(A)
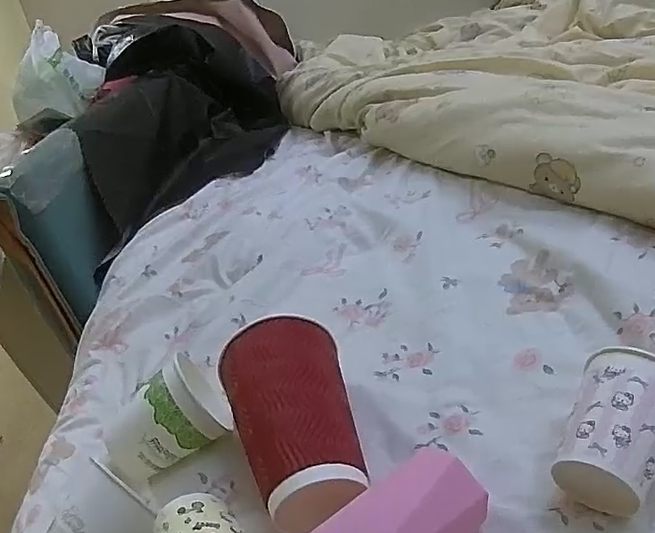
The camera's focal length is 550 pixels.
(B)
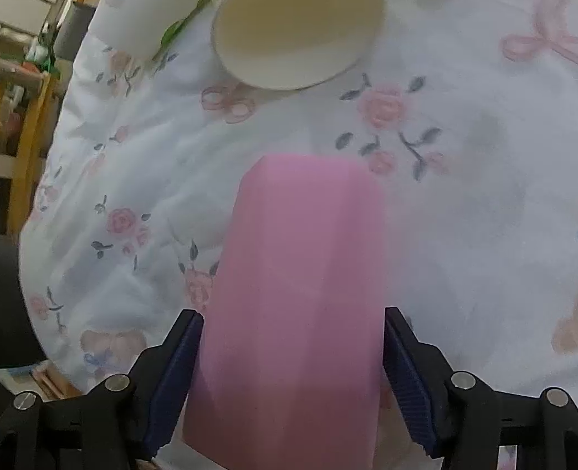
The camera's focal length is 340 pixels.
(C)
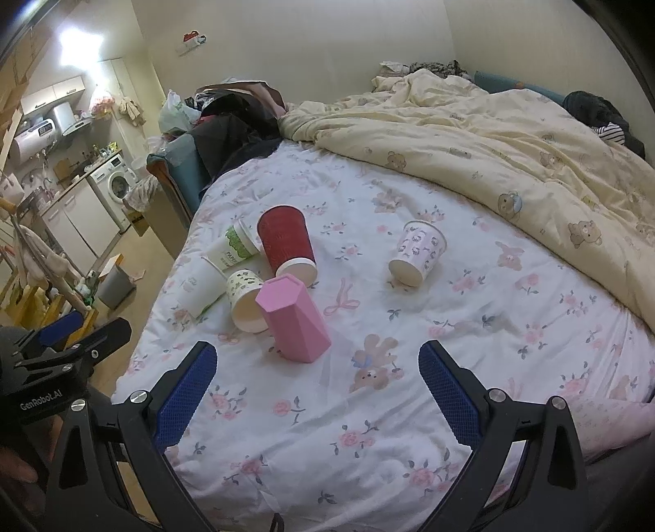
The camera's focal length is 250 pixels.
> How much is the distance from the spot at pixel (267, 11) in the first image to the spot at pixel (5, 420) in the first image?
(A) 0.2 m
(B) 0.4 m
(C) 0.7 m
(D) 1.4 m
D
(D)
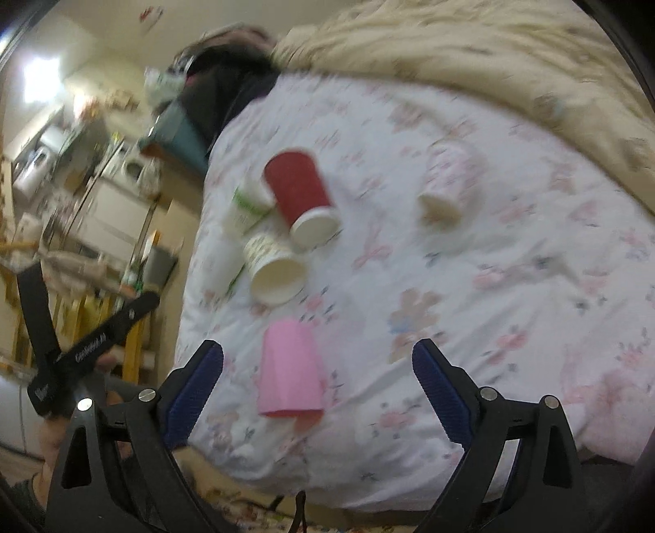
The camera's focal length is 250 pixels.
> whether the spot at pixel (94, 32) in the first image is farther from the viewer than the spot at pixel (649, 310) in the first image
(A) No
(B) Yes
B
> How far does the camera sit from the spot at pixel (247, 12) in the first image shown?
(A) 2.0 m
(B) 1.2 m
B
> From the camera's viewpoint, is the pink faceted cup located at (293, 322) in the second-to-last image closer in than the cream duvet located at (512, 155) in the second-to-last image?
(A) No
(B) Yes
B
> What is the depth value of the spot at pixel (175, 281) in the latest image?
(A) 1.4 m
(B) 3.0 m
A
